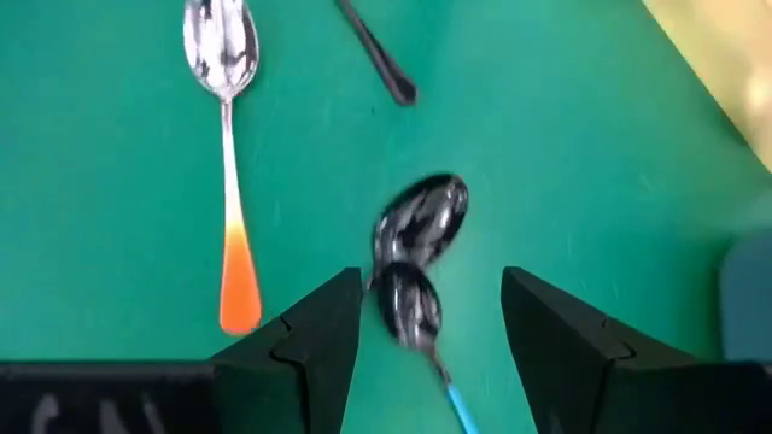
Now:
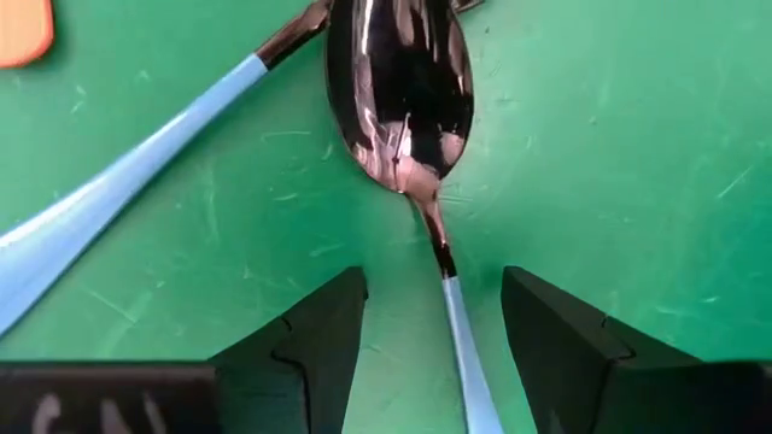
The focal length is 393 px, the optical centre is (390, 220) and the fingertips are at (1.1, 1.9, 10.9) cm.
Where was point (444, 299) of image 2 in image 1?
[450, 398]
